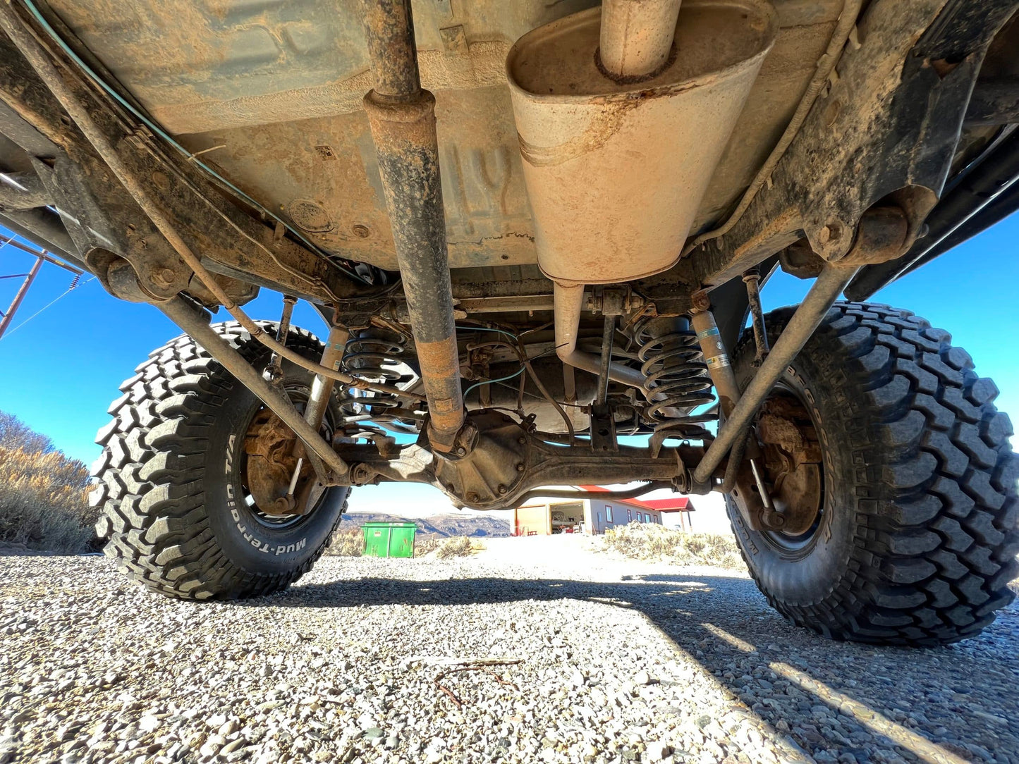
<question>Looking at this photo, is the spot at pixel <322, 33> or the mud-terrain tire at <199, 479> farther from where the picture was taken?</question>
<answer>mud-terrain tire at <199, 479></answer>
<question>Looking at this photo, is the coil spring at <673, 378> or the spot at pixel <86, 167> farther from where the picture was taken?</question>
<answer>coil spring at <673, 378></answer>
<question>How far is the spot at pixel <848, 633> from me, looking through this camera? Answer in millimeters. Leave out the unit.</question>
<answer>1195</answer>
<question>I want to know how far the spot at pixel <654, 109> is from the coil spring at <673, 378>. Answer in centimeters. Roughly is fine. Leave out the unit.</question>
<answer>79</answer>
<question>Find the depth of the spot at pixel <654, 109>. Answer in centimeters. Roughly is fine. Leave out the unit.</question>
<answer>75</answer>
